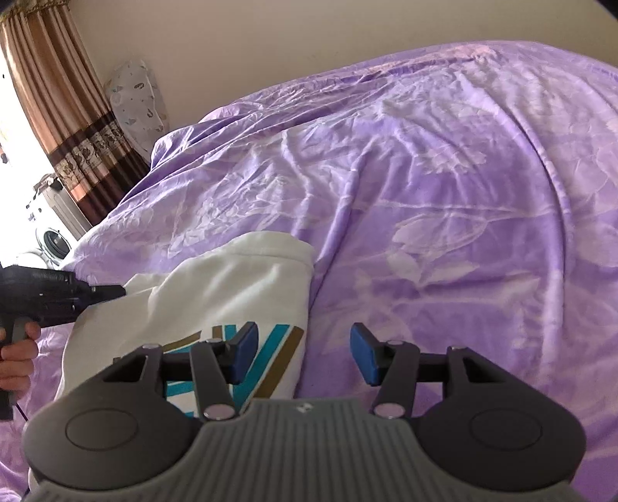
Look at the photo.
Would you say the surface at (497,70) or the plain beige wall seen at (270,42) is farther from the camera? the plain beige wall seen at (270,42)
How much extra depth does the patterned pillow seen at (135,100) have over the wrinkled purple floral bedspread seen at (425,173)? 109.3 cm
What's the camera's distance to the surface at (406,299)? 19.5 cm
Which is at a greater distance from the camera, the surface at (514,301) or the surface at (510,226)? the surface at (510,226)
